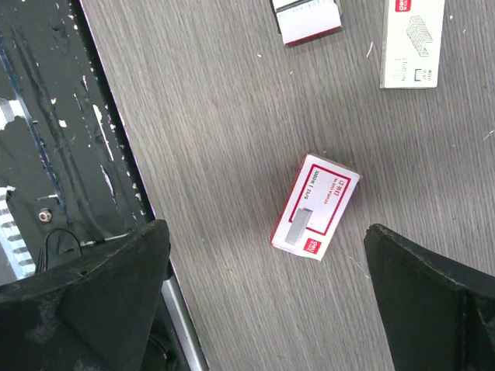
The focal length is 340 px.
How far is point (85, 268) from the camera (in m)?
0.09
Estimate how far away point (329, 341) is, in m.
0.26
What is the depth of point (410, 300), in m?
0.10
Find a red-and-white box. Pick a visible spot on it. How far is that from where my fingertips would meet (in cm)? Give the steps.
Where the fingertips would meet: pixel (265, 231), depth: about 14.9 cm
Red-and-white box: pixel (325, 182), depth: about 21.7 cm
Ahead = object depth - fingertip depth = 21.7 - 14.9 = 6.8 cm
Right of the fingertips: about 3.7 cm
Down from the fingertips: about -2.3 cm
Distance = sqrt(ahead^2 + right^2 + down^2) = sqrt(6.8^2 + 3.7^2 + (-2.3)^2) = 8.1 cm
